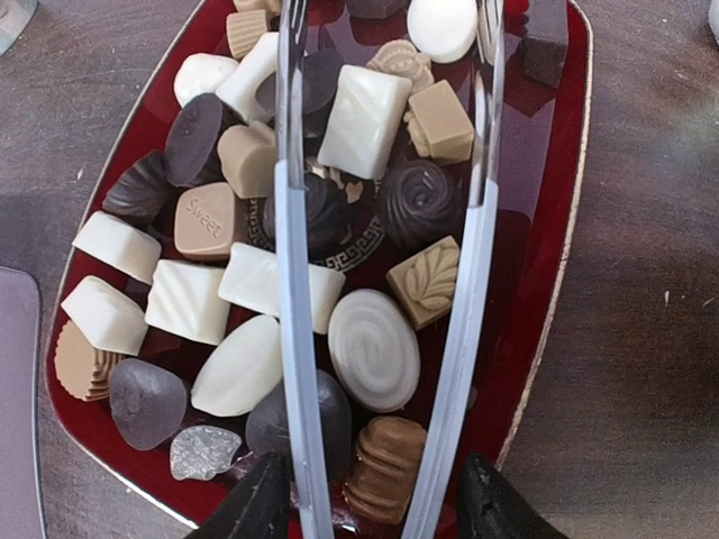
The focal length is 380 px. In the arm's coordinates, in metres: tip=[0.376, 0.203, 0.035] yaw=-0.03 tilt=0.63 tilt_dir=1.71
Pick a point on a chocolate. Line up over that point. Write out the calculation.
Chocolate: at (418, 199)
Going straight down, the gripper lands at: (371, 467)
Offset right in the image ≈ 0.016 m
Offset up in the image ≈ 0.076 m
Image right, in the arm's axes = (cos(yaw), sin(yaw)) = (cos(-0.03), sin(-0.03)) = (1.000, -0.030)
Image up, in the arm's axes = (-sin(yaw), cos(yaw)) = (0.030, 1.000)
Move = offset right * image right + offset up * image up = 0.016 * (1.000, -0.030) + 0.076 * (0.030, 1.000) = (0.018, 0.076) m
Target = tip + move = (0.376, 0.203) + (0.018, 0.076) = (0.394, 0.279) m
Distance to move = sqrt(0.018^2 + 0.076^2) = 0.078 m
Already lined up (within 0.02 m)? 0.078 >= 0.02, so no
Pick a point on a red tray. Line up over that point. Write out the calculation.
Red tray: at (545, 120)
Going straight down, the gripper lands at: (371, 467)
Offset right in the image ≈ 0.068 m
Offset up in the image ≈ 0.114 m
Image right, in the arm's axes = (cos(yaw), sin(yaw)) = (cos(-0.03), sin(-0.03)) = (1.000, -0.030)
Image up, in the arm's axes = (-sin(yaw), cos(yaw)) = (0.030, 1.000)
Move = offset right * image right + offset up * image up = 0.068 * (1.000, -0.030) + 0.114 * (0.030, 1.000) = (0.071, 0.112) m
Target = tip + move = (0.376, 0.203) + (0.071, 0.112) = (0.447, 0.315) m
Distance to move = sqrt(0.071^2 + 0.112^2) = 0.133 m
Already lined up (within 0.02 m)? 0.133 >= 0.02, so no
